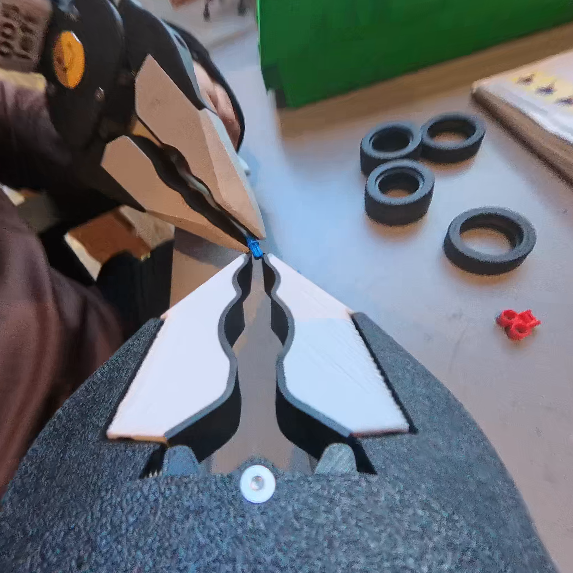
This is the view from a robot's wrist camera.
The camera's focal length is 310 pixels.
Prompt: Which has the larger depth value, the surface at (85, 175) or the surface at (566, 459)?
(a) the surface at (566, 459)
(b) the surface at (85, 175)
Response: (b)

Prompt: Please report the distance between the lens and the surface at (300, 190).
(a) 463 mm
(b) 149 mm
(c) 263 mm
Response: (c)

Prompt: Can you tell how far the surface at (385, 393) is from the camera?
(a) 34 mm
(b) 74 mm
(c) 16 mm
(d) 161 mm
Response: (b)

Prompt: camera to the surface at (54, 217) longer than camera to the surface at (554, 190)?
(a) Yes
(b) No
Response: (a)

